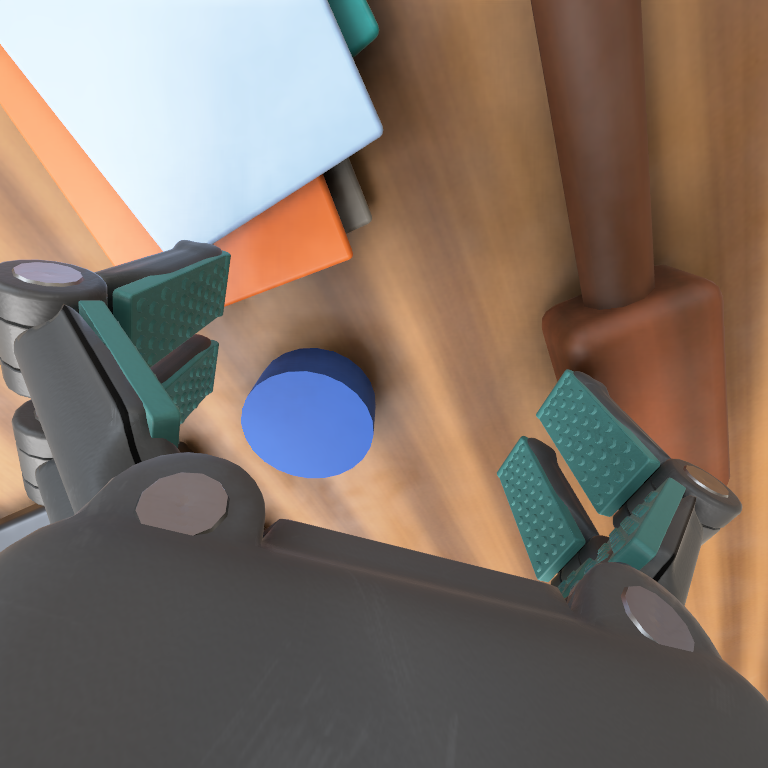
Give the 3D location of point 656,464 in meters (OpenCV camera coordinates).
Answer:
(0.064, 0.019, 0.087)

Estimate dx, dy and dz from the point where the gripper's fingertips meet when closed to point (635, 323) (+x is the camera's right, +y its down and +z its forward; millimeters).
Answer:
(81, -18, -11)

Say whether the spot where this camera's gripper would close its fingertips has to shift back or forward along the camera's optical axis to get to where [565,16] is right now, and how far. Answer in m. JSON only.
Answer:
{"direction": "back", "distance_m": 0.046}

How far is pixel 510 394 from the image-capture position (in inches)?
6.76

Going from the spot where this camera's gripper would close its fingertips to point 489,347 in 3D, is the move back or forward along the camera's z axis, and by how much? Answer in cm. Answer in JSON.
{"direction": "forward", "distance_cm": 3.1}

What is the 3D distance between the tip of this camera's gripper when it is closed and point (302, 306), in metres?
0.051

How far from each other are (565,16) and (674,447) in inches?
5.54

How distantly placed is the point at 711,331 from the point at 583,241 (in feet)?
0.167

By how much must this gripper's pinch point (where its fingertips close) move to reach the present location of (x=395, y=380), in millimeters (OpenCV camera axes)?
(5, 0, 40)

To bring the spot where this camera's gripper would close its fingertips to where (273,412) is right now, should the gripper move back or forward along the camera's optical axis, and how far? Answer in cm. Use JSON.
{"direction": "forward", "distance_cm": 2.2}

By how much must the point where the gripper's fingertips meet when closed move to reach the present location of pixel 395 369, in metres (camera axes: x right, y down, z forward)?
(0.005, -0.005, 0.037)

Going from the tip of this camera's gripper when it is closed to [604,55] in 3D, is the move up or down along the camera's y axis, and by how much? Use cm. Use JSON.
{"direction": "up", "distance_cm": 7.4}

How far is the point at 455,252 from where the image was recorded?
141 mm

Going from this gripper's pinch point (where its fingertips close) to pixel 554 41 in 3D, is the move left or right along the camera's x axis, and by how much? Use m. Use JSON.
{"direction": "right", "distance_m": 0.040}

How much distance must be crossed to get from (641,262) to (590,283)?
0.015 meters

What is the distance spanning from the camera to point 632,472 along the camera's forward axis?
0.293 feet

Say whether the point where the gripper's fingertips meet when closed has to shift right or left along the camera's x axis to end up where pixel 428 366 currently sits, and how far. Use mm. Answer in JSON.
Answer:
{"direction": "right", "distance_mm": 20}

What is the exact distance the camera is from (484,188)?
130mm

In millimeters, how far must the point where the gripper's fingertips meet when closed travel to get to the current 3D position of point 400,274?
45

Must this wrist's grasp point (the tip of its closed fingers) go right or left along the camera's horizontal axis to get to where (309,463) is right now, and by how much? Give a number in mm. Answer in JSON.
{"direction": "left", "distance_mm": 33}
